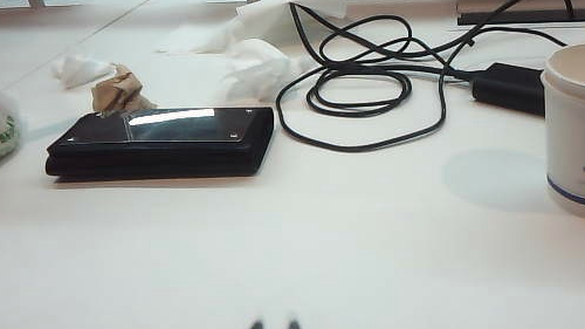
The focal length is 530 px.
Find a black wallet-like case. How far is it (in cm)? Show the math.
Position in the image: (162, 143)
Edges: (49, 146), (271, 141)
Span in the image = √((271 − 49)² + (146 − 141)²) = 222 px
Real span ≈ 18.1 cm
Depth = focal length × real span / span in the image = 530 × 18.1 / 222 = 43.2 cm
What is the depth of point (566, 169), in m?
0.34
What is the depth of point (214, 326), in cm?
29.6
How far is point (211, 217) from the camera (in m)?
0.38
